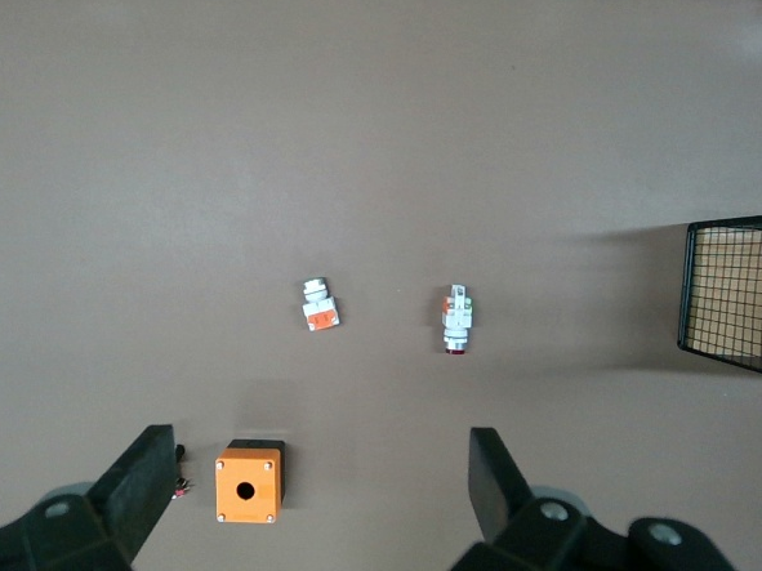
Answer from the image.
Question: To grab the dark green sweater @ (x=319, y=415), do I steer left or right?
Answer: I don't see any dark green sweater in this image.

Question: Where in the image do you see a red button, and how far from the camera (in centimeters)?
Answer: (x=457, y=320), 59.2 centimetres

